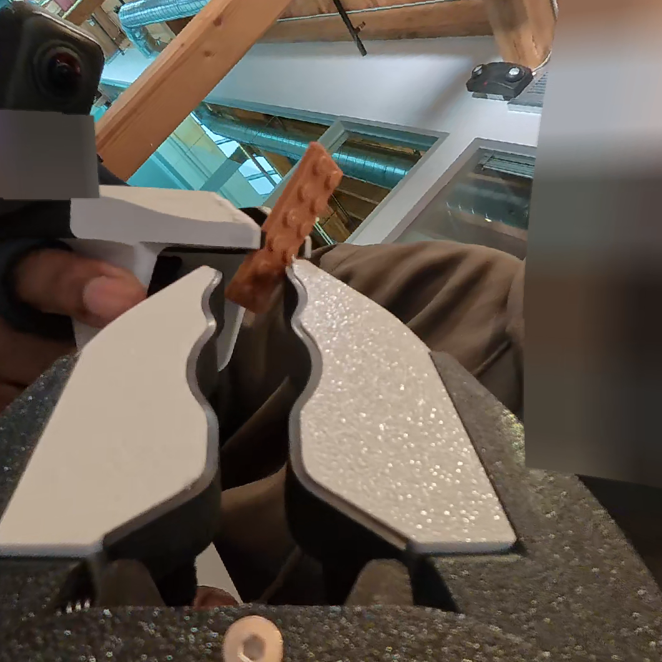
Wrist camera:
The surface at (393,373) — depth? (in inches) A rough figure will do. Approximately 4 in.
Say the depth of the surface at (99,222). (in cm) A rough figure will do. Approximately 13 cm.
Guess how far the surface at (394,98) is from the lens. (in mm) Approximately 3222 mm.
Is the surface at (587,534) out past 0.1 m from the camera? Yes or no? No.
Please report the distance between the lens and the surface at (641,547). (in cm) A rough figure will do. Approximately 26 cm.
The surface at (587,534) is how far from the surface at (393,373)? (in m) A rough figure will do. Approximately 0.04 m.
